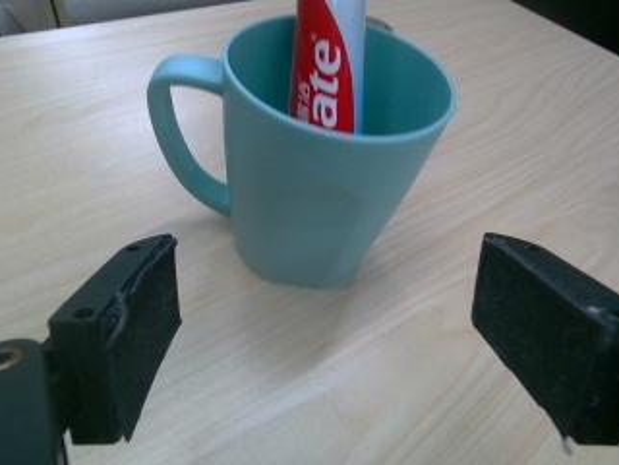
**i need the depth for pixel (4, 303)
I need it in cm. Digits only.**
17.8

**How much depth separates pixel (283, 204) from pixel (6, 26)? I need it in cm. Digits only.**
117.2

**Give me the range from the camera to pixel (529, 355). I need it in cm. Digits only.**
8.3

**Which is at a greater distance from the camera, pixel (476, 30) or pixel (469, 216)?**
pixel (476, 30)

